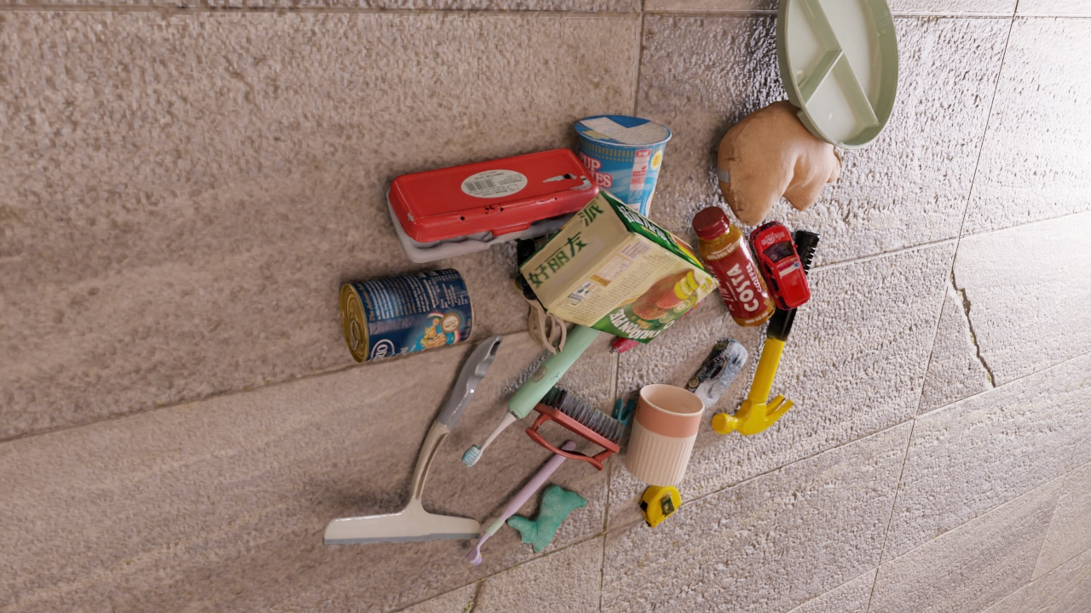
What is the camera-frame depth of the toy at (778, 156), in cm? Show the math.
Opposite edges: (734, 214), (832, 144)
Physical size parallel to the image plane ≈ 14.6 cm
Size in the image = √((832 - 734)² + (214 - 144)²) = 120 px
Focal length ≈ 780 px
Distance from the camera = focal length · physical size / size in the image = 780 · 14.6 / 120 = 94.9 cm
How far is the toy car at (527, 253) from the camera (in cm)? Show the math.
Opposite edges: (555, 230), (537, 300)
Physical size parallel to the image plane ≈ 7.5 cm
Size in the image = √((555 - 537)² + (300 - 230)²) = 72 px
Distance from the camera = focal length · physical size / size in the image = 780 · 7.5 / 72 = 81.2 cm
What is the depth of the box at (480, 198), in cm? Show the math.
Opposite edges: (392, 223), (596, 182)
Physical size parallel to the image plane ≈ 20.2 cm
Size in the image = √((596 - 392)² + (223 - 182)²) = 208 px
Distance from the camera = focal length · physical size / size in the image = 780 · 20.2 / 208 = 75.8 cm
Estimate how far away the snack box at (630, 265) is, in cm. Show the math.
Opposite edges: (565, 223), (665, 329)
Physical size parallel to the image plane ≈ 15.1 cm
Size in the image = √((665 - 565)² + (329 - 223)²) = 146 px
Distance from the camera = focal length · physical size / size in the image = 780 · 15.1 / 146 = 80.7 cm
